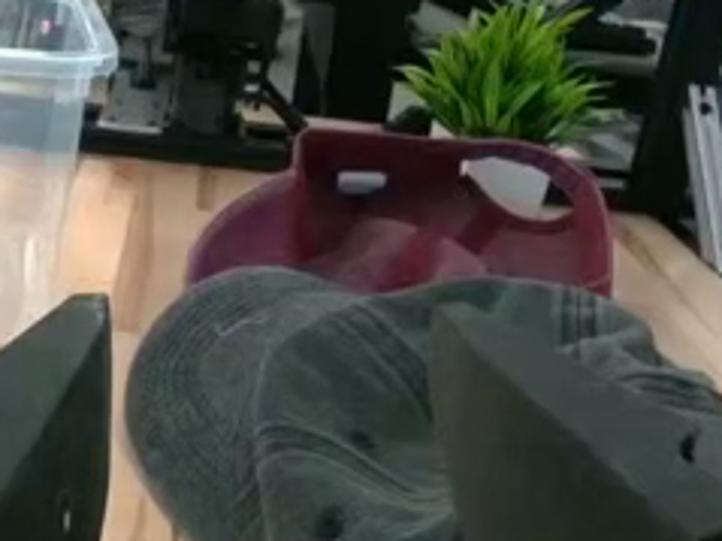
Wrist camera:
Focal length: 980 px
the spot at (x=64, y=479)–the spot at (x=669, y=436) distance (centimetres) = 4.8
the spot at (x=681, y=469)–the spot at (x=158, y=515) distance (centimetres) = 29.8
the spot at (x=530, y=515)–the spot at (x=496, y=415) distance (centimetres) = 0.9
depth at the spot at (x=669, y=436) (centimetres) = 8.2
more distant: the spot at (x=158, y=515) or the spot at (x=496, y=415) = spot at (x=158, y=515)
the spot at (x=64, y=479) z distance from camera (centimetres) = 7.9
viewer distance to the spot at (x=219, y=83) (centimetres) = 69.4
